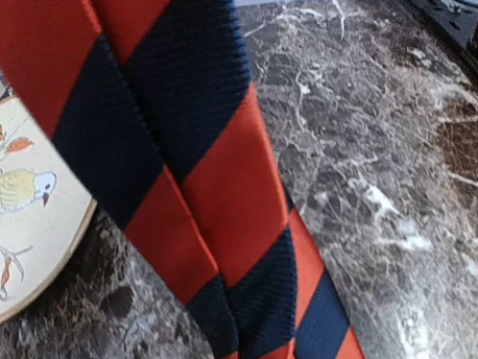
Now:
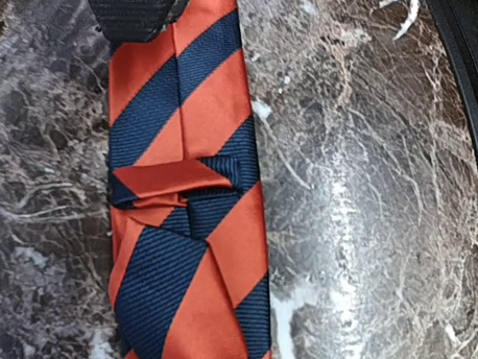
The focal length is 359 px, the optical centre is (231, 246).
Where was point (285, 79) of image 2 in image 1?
out of view
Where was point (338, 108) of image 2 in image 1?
out of view
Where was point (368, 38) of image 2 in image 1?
out of view
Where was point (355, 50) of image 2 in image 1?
out of view
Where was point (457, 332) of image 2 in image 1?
out of view
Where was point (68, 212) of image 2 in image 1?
out of view
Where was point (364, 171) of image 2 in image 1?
out of view
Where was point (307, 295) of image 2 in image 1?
out of view
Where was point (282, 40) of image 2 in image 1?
[460, 320]
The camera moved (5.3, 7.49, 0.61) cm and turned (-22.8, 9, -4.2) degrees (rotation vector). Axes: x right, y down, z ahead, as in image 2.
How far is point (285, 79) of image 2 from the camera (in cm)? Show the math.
Match in image 1: out of view, so can't triangulate
Estimated depth ≈ 13.9 cm
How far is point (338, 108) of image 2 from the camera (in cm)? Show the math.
Match in image 1: out of view, so can't triangulate
Estimated depth ≈ 13.8 cm
